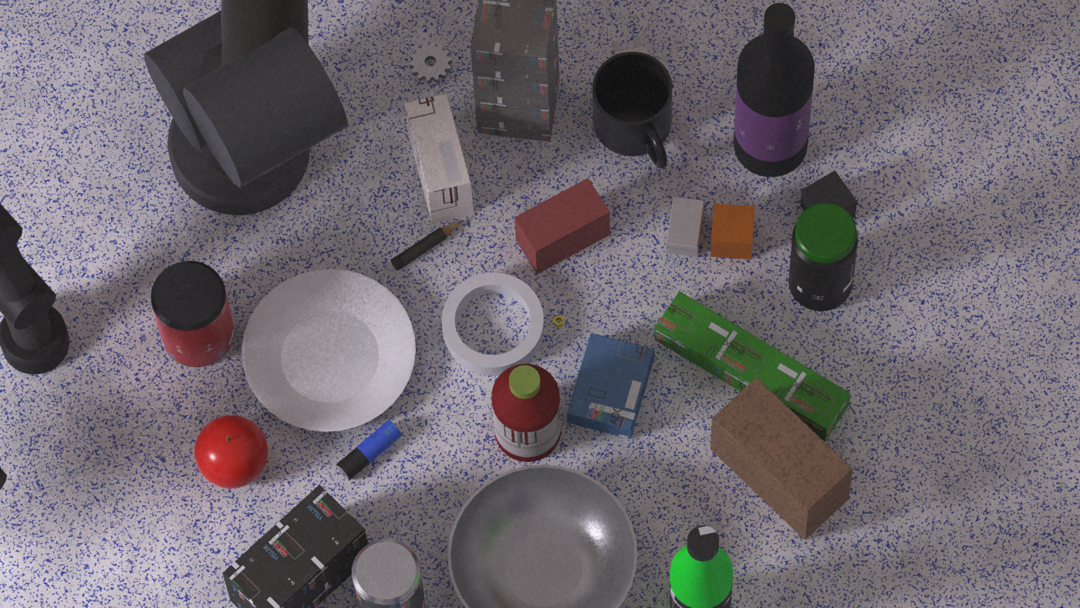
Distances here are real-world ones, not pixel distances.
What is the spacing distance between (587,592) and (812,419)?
28.1 centimetres

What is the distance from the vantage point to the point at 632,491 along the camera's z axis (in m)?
4.345

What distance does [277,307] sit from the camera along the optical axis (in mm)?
4408

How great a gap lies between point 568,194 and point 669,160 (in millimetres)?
134

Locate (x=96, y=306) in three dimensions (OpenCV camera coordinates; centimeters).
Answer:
(-44.8, 0.3, 442.9)

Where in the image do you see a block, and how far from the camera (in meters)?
(732, 231), 4.401 meters

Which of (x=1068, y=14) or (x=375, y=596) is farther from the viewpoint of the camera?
(x=1068, y=14)

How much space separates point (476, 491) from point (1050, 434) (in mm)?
576

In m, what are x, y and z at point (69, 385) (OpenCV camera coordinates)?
(-0.473, 0.082, 4.398)

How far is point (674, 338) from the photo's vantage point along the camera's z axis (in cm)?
436.4

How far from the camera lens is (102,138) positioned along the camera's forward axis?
4.497 metres

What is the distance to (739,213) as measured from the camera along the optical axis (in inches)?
173.54

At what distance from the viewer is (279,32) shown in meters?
4.191

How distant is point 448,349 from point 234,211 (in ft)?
0.866

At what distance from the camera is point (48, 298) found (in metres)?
4.273

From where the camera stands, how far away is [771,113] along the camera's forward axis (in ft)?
14.174

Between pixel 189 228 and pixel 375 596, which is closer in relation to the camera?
pixel 375 596
